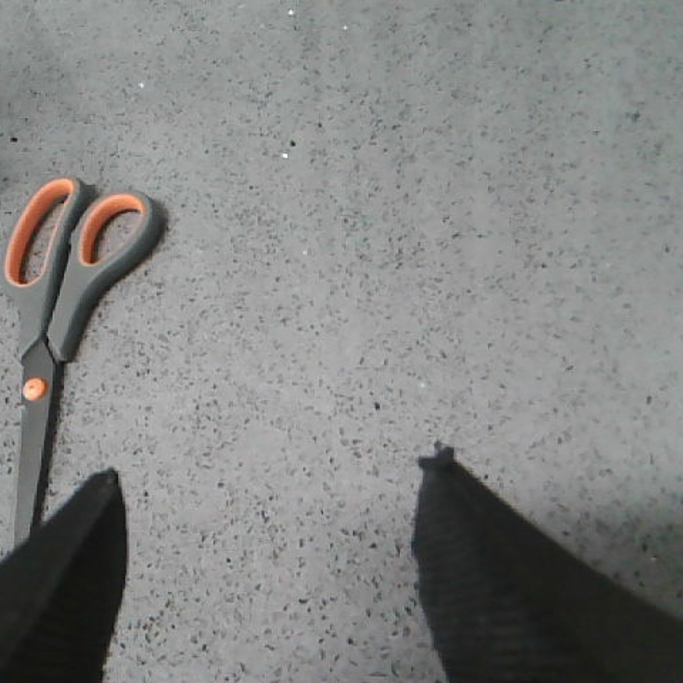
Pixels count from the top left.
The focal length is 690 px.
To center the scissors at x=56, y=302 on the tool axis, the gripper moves 0.101 m to the left and 0.034 m down.
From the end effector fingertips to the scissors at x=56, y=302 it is 0.241 m.
